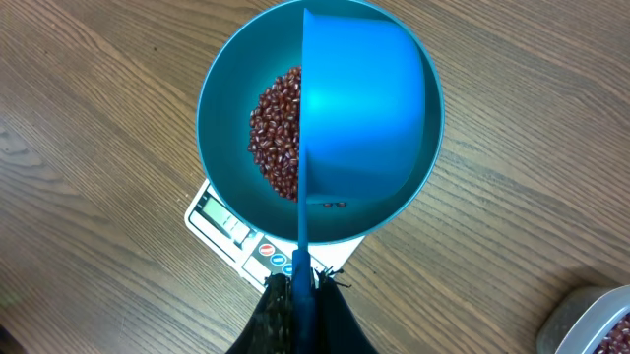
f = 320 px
What distance separates the surface at (466, 300) from the surface at (255, 191) (millimeters)?
208
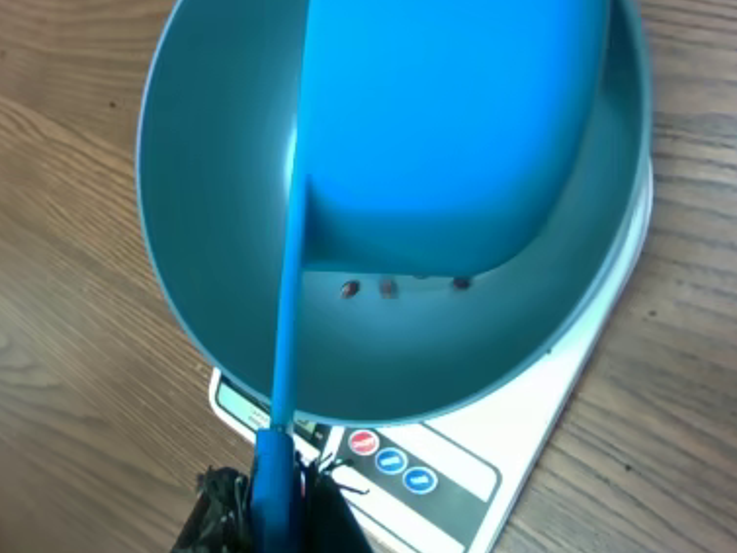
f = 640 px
What distance separates the surface at (606, 213) from the surface at (589, 282) (millimeters)?
24
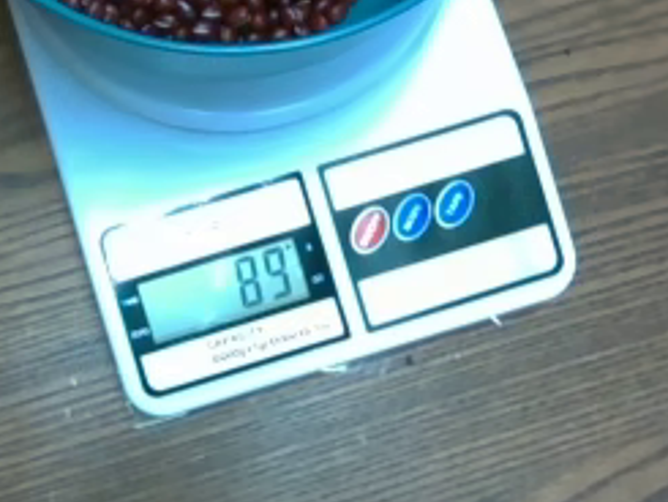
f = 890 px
What distance separates the surface at (219, 72) from the surface at (25, 364) (millimeters)?
120
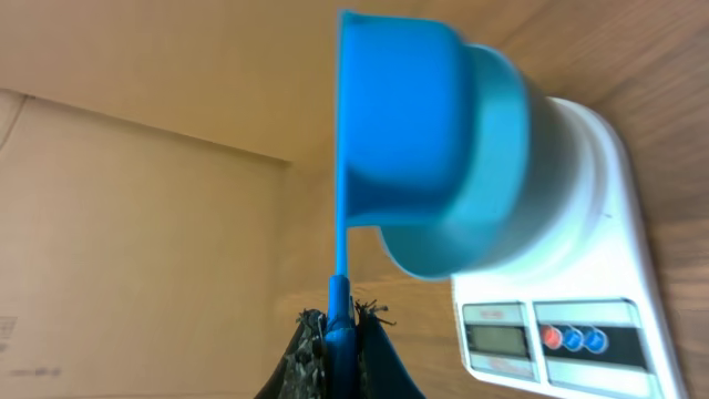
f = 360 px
What distance separates the surface at (409, 359) from the surface at (309, 327) (millimeters)?
364
